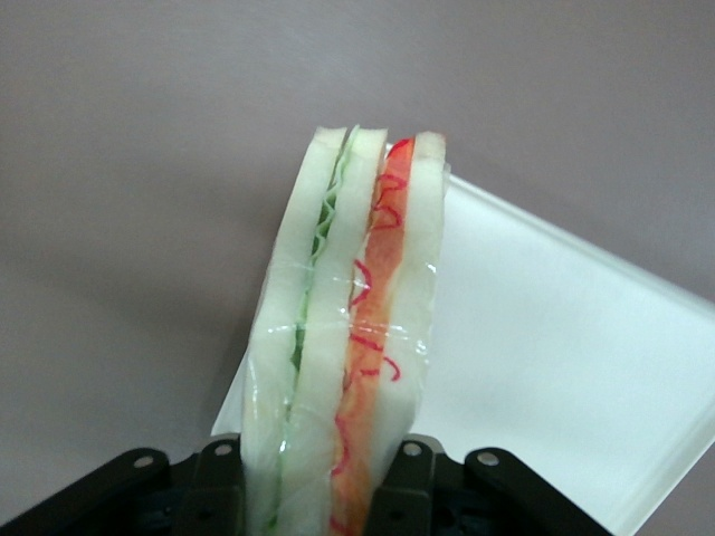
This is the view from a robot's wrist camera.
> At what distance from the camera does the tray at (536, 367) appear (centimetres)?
Roughly 33.1 centimetres from the viewpoint.
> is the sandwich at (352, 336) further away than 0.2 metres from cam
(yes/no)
No.
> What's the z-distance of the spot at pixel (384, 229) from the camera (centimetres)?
I'd estimate 13.4 centimetres.
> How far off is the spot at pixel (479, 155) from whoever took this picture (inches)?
It's about 11.0 inches away.
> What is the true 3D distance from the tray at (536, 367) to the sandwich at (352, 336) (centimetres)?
About 26.1 centimetres apart.
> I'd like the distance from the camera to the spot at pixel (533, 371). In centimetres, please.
The depth is 33.1 centimetres.
